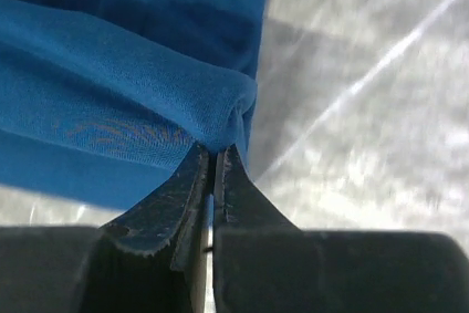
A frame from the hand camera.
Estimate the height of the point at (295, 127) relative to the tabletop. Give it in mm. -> 0 millimeters
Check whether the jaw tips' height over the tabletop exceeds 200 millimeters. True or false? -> False
